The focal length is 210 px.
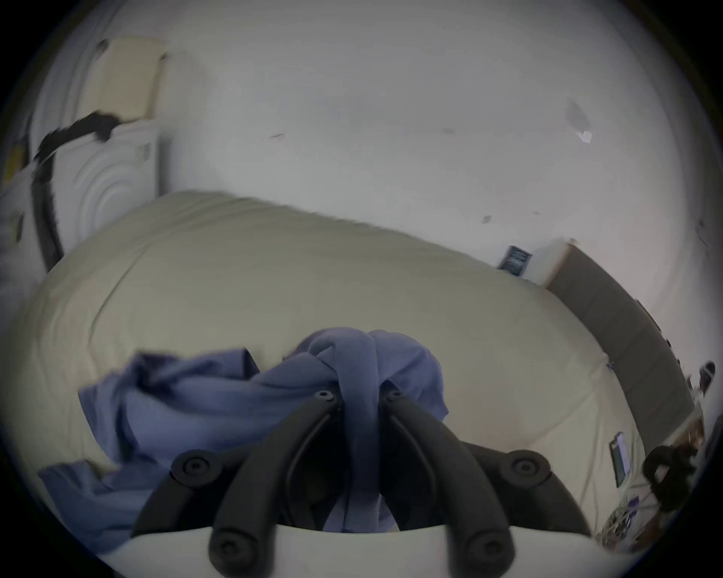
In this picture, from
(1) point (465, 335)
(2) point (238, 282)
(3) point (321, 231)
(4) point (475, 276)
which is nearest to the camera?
(2) point (238, 282)

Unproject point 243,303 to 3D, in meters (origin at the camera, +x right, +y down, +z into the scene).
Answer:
(-0.194, 0.023, 0.318)

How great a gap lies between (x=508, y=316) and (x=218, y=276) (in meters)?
0.731

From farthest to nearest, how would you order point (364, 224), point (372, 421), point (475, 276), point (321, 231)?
point (364, 224) > point (475, 276) > point (321, 231) > point (372, 421)

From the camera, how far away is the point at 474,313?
490mm

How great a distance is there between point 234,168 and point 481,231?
3.789ft

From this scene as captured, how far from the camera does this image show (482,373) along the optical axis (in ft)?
1.104

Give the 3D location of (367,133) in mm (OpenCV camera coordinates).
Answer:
(22, -591, 672)

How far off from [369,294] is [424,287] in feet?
0.545

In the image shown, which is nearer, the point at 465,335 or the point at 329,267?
the point at 465,335

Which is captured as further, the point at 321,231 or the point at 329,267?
the point at 321,231

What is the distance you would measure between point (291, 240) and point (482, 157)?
0.824 meters

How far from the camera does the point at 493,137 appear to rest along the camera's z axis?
632 millimetres

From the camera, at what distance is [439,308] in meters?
0.465

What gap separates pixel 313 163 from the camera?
0.737m

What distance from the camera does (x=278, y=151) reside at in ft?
2.299

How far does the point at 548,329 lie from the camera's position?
0.546 meters

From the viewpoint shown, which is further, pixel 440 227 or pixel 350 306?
pixel 440 227

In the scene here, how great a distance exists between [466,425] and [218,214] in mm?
792

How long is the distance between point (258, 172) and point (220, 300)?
2.308 feet

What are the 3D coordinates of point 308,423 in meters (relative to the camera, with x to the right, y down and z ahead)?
(-0.020, 0.050, 0.069)

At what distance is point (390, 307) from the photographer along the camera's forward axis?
418 mm

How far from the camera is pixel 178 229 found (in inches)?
16.57
